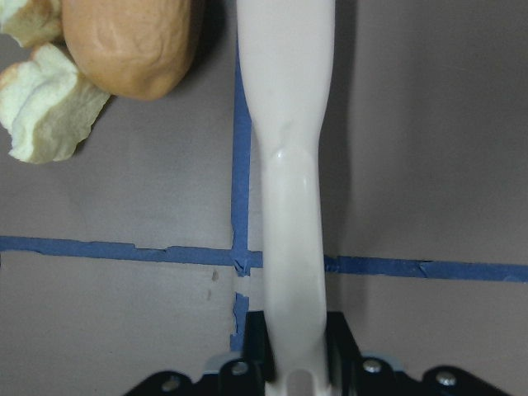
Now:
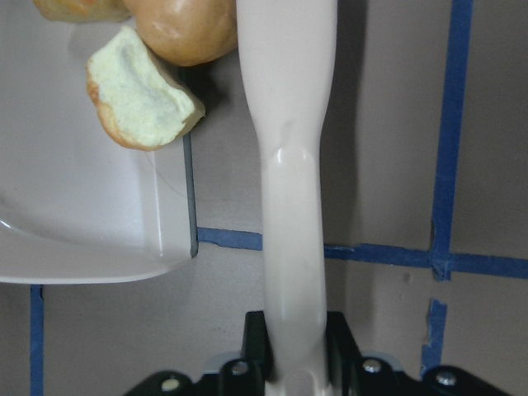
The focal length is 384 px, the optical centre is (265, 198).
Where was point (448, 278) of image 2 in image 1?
[248, 274]
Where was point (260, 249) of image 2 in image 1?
[80, 255]
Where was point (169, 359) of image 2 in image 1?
[5, 363]
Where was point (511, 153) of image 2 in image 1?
hidden
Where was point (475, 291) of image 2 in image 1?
hidden
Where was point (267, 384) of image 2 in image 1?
moved
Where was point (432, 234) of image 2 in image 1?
[232, 235]
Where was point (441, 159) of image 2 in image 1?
[236, 167]
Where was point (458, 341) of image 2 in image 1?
hidden
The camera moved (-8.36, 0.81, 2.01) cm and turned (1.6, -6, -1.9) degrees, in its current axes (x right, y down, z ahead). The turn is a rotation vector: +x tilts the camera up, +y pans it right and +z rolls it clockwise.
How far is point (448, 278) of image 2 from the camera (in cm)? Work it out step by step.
Same point in image 1: (248, 274)
Lens distortion: small
Corrected for the turn = (248, 274) rotated by (-1.6, 6, 1.9) degrees = (286, 285)
Shift in x = 286 − 448 = -162 px
Pixels from centre = 286 − 265 = 21 px
Depth = (focal length × move right − pixels from centre × move ahead) / shift = (384 × (-8.36) − 21 × 2.01) / (-162) = (-3210.24 − 42.21) / (-162) = -3252.45 / (-162) = 20.1 cm
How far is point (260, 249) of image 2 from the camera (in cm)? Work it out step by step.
Same point in image 1: (80, 255)
Lens distortion: small
Corrected for the turn = (80, 255) rotated by (-1.6, 6, 1.9) degrees = (125, 258)
Shift in x = 125 − 260 = -135 px
Pixels from centre = 125 − 265 = -140 px
Depth = (focal length × move right − pixels from centre × move ahead) / shift = (384 × (-8.36) − (-140) × 2.01) / (-135) = (-3210.24 − (-281.4)) / (-135) = -2928.84 / (-135) = 21.7 cm
